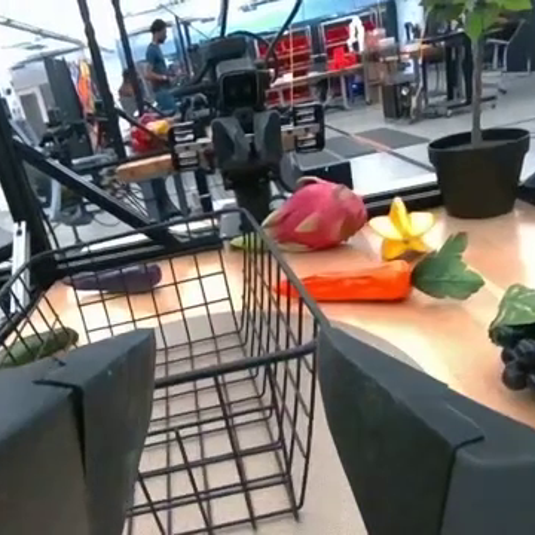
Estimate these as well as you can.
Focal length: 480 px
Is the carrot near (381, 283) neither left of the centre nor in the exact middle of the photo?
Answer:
yes
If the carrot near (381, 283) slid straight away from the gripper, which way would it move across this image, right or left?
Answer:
right
